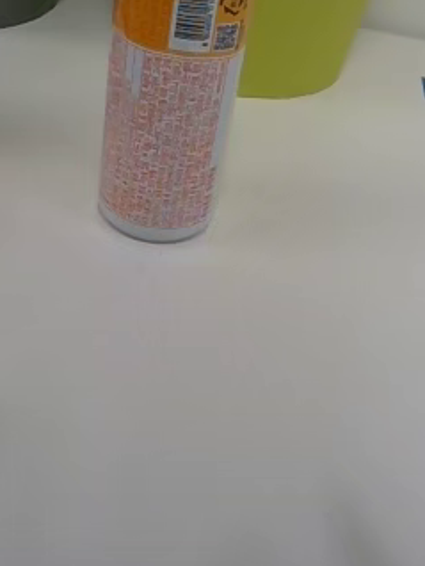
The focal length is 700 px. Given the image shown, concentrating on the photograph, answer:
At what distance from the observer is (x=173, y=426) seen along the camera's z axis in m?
0.233

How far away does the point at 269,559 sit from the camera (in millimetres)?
206

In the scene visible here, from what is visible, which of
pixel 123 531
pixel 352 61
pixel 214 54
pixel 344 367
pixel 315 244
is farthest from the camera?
pixel 352 61

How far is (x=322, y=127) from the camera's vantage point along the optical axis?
0.406 m

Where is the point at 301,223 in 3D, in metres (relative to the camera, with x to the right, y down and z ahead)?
(0.042, -0.029, 0.330)

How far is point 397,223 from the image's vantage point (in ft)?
1.125

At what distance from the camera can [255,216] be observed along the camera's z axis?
1.074 feet

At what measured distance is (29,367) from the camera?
24.0 centimetres

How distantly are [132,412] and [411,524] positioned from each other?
0.091 meters

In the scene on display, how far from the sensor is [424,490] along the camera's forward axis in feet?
0.760

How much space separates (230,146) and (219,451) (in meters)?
0.191

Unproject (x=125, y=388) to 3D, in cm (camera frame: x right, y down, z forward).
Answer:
(-2.9, 3.4, 24.0)

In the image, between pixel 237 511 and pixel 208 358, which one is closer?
pixel 237 511

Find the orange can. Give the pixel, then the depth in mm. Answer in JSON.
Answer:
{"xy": [175, 68], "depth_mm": 242}

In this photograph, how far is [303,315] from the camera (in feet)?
0.927

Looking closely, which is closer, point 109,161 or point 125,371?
point 125,371

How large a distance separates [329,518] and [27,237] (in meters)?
0.158

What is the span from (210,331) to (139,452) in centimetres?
5.9
